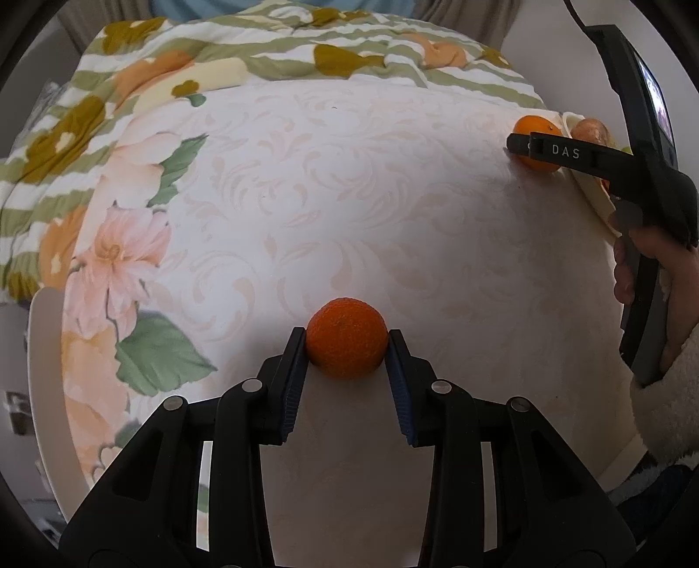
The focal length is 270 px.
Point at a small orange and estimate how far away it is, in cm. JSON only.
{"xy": [345, 334], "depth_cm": 10.1}
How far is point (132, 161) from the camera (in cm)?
15.8
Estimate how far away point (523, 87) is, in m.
0.602
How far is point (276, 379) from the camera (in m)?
0.078
